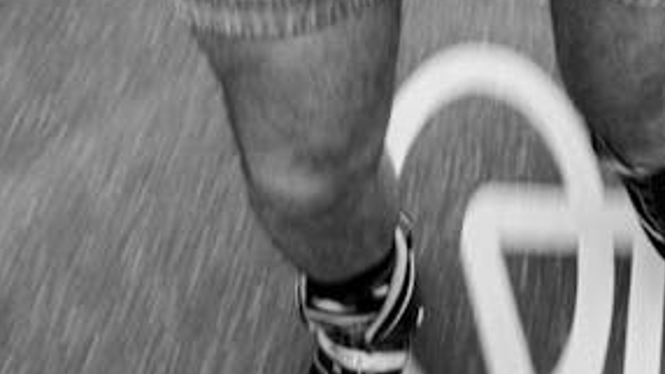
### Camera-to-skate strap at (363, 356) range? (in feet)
~4.4 feet

